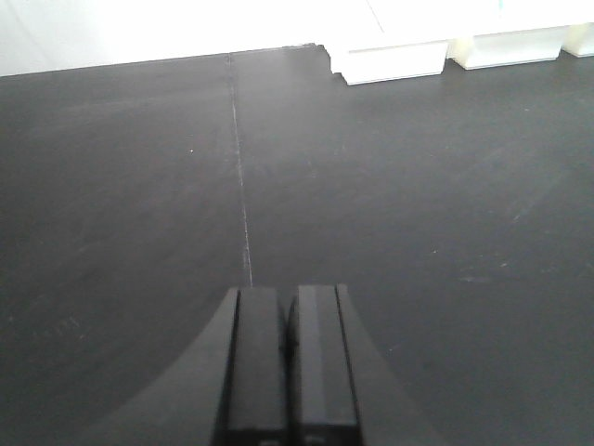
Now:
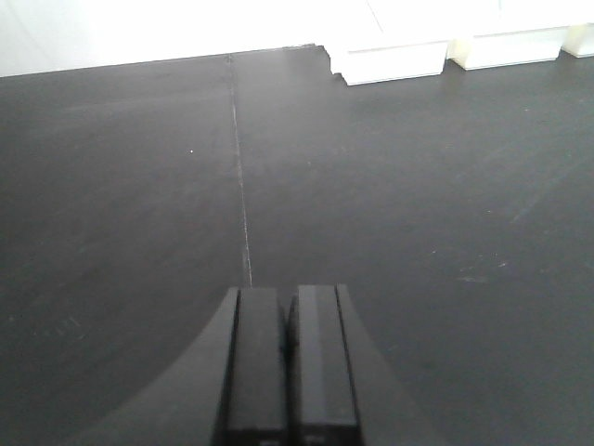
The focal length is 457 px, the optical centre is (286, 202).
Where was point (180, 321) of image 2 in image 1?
[180, 321]
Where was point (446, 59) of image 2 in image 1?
[447, 59]
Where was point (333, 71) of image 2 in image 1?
[333, 70]
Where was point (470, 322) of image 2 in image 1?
[471, 323]
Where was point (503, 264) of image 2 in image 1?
[504, 264]
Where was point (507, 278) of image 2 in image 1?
[508, 278]
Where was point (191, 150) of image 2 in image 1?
[191, 150]
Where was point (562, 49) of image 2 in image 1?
[563, 49]
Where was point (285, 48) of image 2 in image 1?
[285, 48]
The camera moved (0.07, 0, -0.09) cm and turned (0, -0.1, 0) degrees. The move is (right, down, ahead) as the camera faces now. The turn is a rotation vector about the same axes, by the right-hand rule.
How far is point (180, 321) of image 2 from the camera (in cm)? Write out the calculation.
In image 1: (180, 321)
Lens distortion: small
With the camera's turn undone = (180, 321) rotated by (0, 0.1, 0) degrees = (181, 321)
Disparity in x = 181 - 180 = 1 px, too small to triangulate
Depth ~ 30.2 cm
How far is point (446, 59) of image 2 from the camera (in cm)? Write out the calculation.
In image 1: (447, 59)
Lens distortion: small
With the camera's turn undone = (447, 59) rotated by (0, 0.1, 0) degrees = (448, 59)
Disparity in x = 448 - 446 = 2 px, too small to triangulate
Depth ~ 65.6 cm
